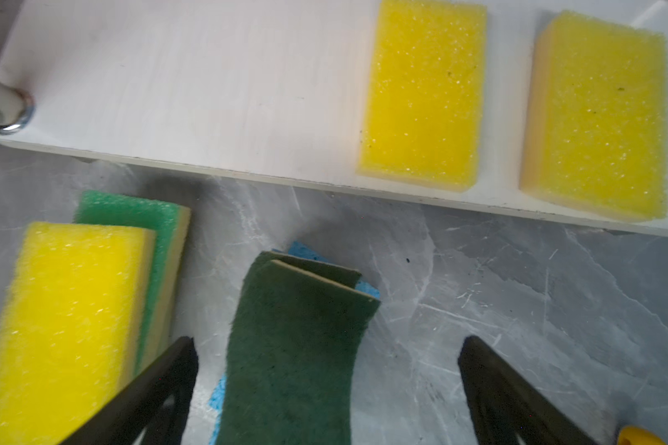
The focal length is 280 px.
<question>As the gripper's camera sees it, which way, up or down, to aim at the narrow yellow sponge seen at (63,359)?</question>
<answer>Down</answer>
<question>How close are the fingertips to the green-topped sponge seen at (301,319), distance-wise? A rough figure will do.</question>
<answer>55 mm</answer>
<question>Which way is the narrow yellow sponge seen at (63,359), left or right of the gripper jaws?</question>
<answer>Left</answer>
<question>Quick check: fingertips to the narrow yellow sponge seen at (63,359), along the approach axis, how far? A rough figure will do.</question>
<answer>39 mm</answer>
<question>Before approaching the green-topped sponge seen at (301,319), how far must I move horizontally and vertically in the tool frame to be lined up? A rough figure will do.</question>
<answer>Left: 15 mm and down: 34 mm</answer>
